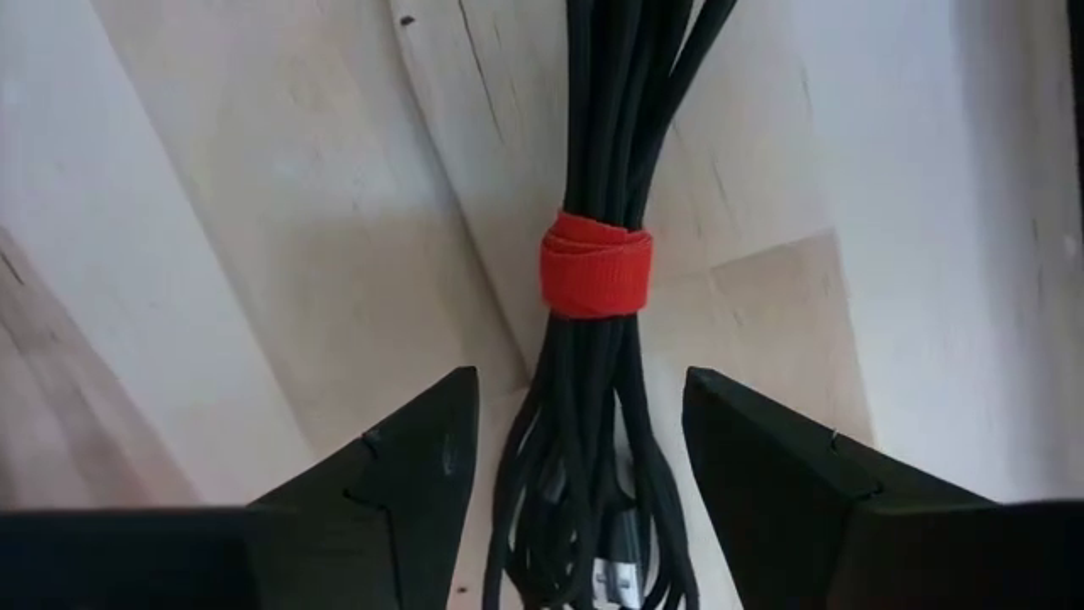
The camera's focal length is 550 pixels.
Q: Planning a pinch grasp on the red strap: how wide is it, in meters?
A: That'd be about 0.021 metres.
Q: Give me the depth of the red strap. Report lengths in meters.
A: I'd estimate 0.099 metres.
